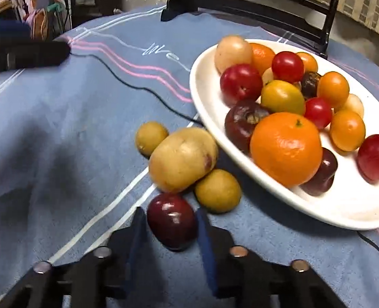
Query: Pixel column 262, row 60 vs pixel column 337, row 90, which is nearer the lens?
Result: Pixel column 337, row 90 is closer to the camera.
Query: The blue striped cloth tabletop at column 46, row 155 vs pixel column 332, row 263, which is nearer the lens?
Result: Pixel column 332, row 263 is closer to the camera.
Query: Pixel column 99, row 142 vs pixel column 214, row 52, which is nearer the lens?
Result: Pixel column 99, row 142 is closer to the camera.
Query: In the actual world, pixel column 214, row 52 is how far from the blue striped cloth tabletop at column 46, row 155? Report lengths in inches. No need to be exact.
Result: I'd say 8 inches.
